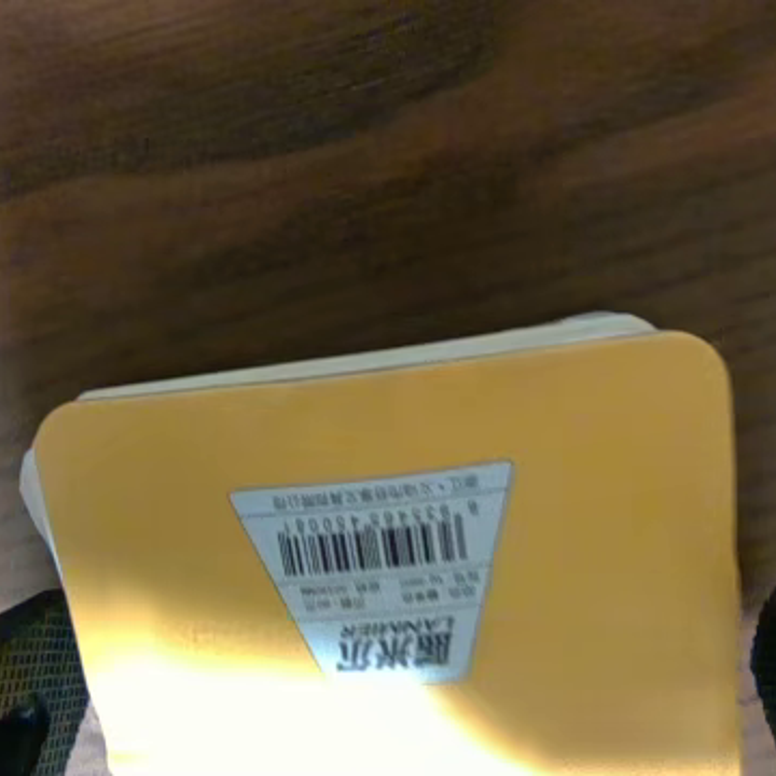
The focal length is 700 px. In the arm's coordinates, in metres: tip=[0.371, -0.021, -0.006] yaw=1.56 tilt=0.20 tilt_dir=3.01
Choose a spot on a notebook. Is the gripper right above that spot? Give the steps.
Notebook: at (393, 542)
Where the gripper would land: (417, 641)
Offset right in the picture ≈ -0.003 m
Offset up in the picture ≈ 0.020 m
Picture right, in the arm's axes = (cos(yaw), sin(yaw)) = (cos(1.56), sin(1.56)) = (0.011, 1.000)
Picture up, in the arm's axes = (-sin(yaw), cos(yaw)) = (-1.000, 0.011)
Move = offset right × picture right + offset up × picture up = -0.003 × (0.011, 1.000) + 0.020 × (-1.000, 0.011) = (-0.020, -0.003) m
New position = tip + move = (0.371, -0.021) + (-0.020, -0.003) = (0.351, -0.024) m
Length of the move = √((-0.020)² + (-0.003)²) = 0.02022 m
Lined up (within 0.02 m)? 0.02022 ≥ 0.02, so no
